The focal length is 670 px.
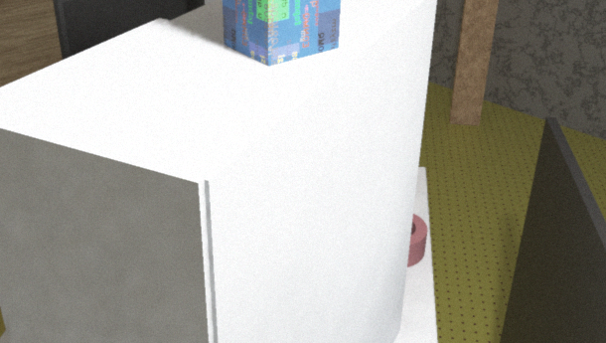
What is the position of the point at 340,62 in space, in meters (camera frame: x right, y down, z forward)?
(0.031, -0.091, 0.561)

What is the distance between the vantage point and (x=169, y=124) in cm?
45.2

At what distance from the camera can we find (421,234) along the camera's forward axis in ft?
3.837

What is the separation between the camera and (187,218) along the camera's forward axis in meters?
0.404

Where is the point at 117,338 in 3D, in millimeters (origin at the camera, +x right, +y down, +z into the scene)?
(-134, 121, 491)

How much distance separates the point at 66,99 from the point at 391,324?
62.8cm

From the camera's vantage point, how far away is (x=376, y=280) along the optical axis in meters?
0.821

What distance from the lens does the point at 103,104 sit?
1.569ft

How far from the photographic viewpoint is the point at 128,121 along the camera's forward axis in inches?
17.92

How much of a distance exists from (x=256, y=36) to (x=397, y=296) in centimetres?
53.3

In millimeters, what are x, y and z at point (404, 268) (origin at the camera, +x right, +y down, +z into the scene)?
(144, 138, 963)

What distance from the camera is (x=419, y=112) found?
831 mm

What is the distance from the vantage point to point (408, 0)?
0.728m

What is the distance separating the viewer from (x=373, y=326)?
2.827 ft
